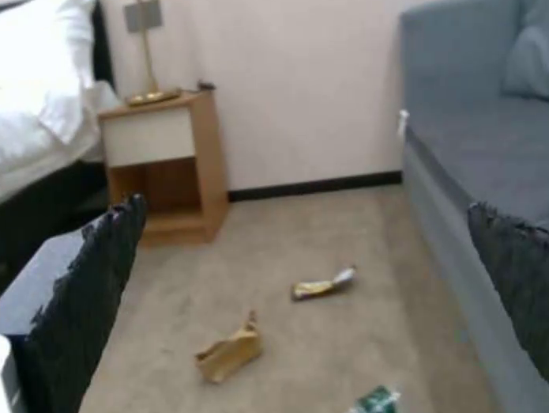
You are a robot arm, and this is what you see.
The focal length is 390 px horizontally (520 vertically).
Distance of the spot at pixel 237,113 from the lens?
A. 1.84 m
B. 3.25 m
A
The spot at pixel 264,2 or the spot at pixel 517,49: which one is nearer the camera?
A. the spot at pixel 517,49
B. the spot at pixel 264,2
A
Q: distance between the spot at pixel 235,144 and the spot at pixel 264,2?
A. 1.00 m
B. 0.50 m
B
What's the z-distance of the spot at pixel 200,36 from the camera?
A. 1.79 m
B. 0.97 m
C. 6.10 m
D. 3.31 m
A
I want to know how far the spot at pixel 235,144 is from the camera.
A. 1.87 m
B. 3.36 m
A
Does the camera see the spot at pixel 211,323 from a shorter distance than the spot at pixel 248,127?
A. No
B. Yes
B
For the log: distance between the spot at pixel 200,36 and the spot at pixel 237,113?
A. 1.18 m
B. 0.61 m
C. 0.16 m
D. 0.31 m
D
